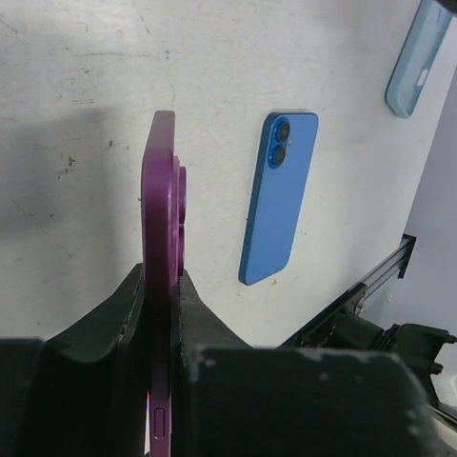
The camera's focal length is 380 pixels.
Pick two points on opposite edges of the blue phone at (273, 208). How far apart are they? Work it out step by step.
Real size ≈ 14.5 cm
Edges: (259, 280), (293, 112)
Apparent size = √((293 - 259)² + (280 - 112)²) = 171 px
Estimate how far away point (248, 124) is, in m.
0.262
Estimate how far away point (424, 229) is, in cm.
68.7
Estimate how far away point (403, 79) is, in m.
0.403
